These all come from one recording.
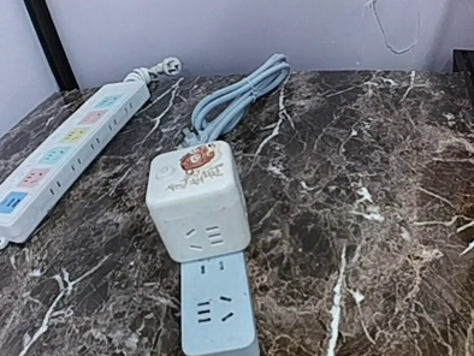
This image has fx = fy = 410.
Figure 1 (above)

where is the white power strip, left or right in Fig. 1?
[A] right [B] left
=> B
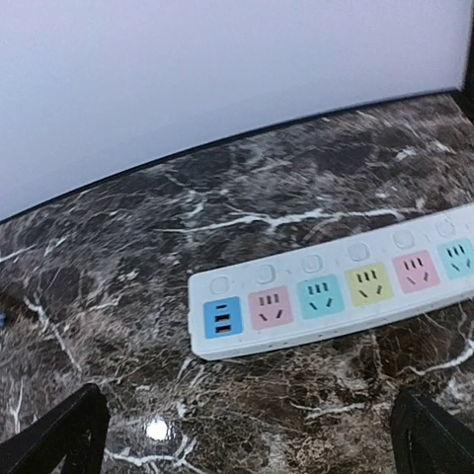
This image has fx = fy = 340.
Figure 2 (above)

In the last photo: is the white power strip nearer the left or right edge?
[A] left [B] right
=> B
